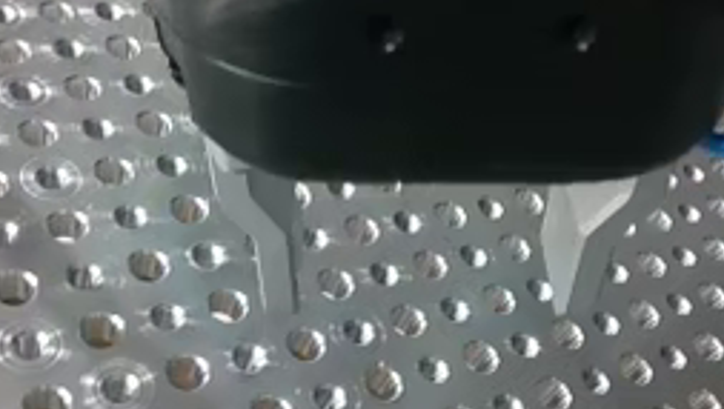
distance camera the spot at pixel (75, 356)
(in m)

0.179 meters

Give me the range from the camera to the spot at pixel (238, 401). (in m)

0.184 meters

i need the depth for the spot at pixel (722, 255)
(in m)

0.271 meters

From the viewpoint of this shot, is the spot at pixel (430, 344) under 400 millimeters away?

Yes

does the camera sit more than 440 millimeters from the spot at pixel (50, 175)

No

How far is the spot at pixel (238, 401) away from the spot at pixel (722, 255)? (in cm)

16.6 centimeters

